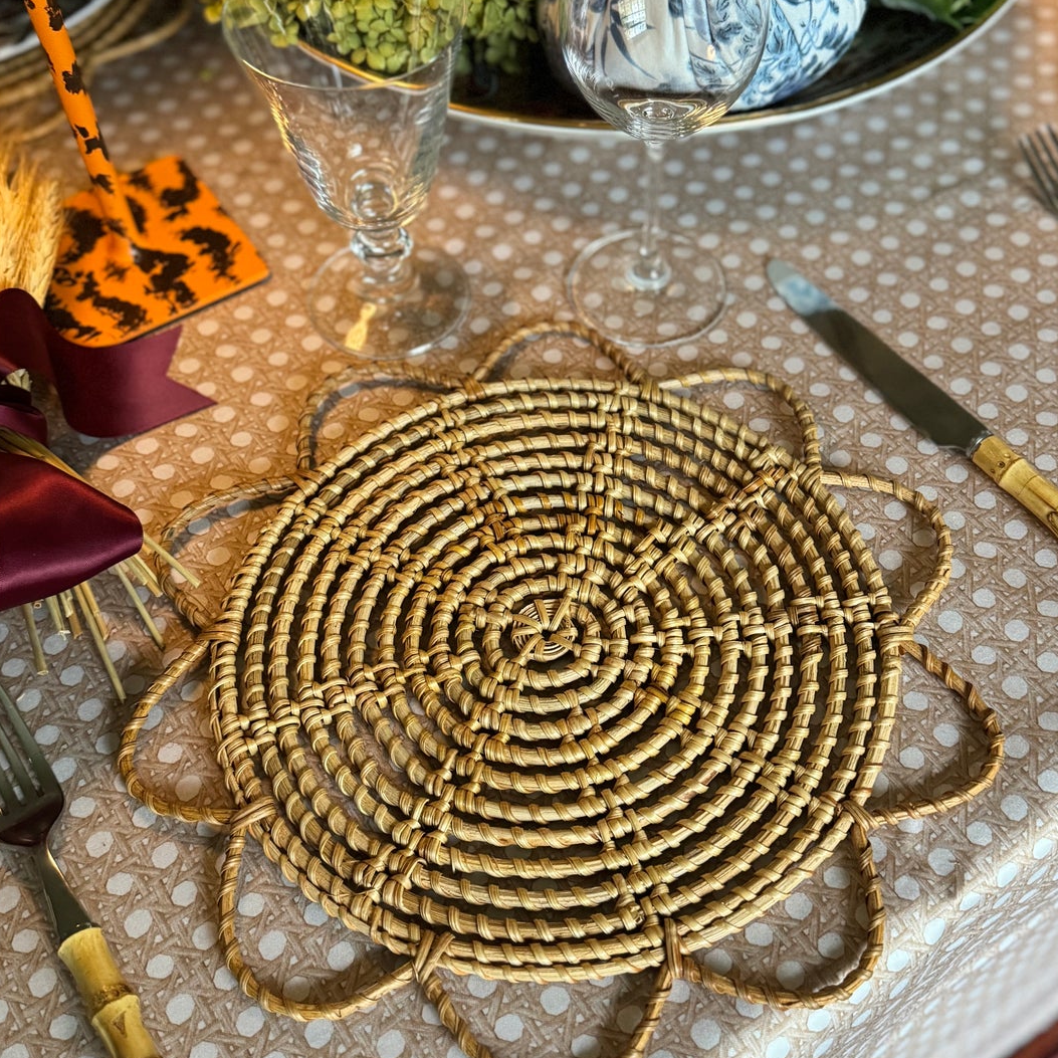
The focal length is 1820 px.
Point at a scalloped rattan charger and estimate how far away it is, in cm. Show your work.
Pixel: (555, 690)
Edge pixels: (121, 753), (910, 636)
Apparent size = √((910 − 121)² + (753 − 636)²) = 798 px
Physical size ≈ 29.7 cm
Depth = focal length × physical size ÷ apparent size = 1820 × 29.7 ÷ 798 = 67.7 cm
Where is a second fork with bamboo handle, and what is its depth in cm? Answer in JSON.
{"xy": [91, 966], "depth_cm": 61.6}
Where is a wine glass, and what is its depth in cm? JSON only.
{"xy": [663, 53], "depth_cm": 74.4}
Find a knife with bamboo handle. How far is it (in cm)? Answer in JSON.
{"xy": [987, 456], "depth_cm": 74.3}
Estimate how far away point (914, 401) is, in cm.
76.9
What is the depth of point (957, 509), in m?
0.735
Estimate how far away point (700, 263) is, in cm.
83.5
